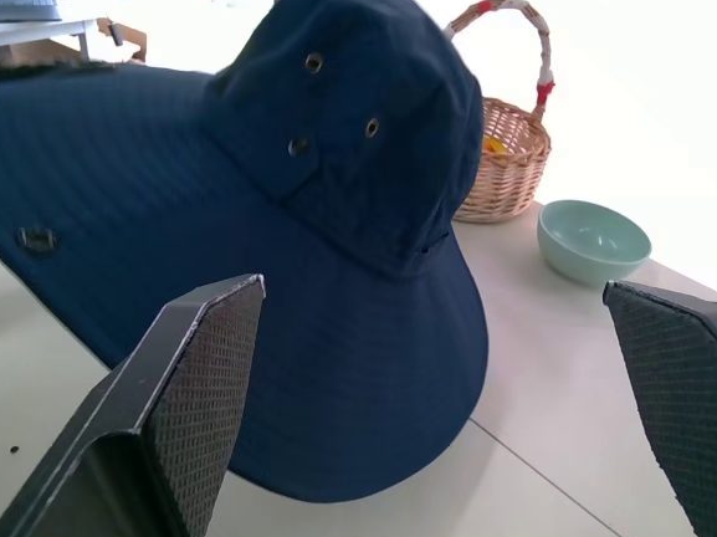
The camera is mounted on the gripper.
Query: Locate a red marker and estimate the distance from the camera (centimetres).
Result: Can't see any red marker
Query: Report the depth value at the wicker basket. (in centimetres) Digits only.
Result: 58.2
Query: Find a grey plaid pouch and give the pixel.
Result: Can't see any grey plaid pouch
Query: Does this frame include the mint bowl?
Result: Yes
